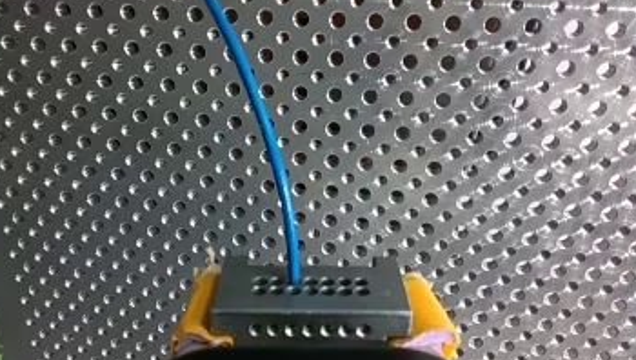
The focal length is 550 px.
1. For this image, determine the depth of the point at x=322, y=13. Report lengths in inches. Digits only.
11.9
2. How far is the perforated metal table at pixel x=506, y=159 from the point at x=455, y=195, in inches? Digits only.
1.4
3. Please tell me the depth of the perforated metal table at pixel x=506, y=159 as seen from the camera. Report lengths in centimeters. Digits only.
31.6
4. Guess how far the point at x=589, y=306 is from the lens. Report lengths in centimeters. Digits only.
34.3
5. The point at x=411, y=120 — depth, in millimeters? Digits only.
315
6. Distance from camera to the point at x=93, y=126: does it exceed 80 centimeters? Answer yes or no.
no
